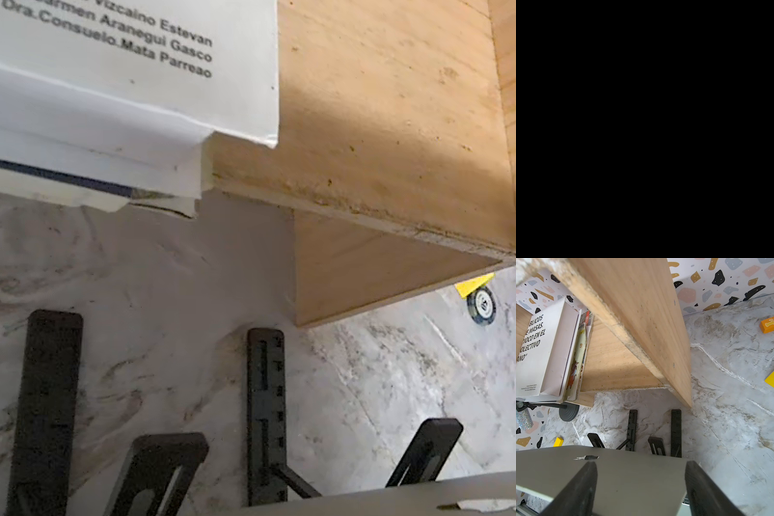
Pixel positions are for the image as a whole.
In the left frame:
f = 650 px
ok so pixel x=323, y=165 and pixel x=63, y=406, which one is further away from the camera in this shot Pixel x=63, y=406
The black folding stand located at x=267, y=403 or pixel x=8, y=384, which one's closer? Pixel x=8, y=384
Pixel x=313, y=287 vs pixel x=55, y=411: is the first one farther from the camera? Yes or no? Yes
I want to know how far pixel x=196, y=401 is from the camera. 453 millimeters
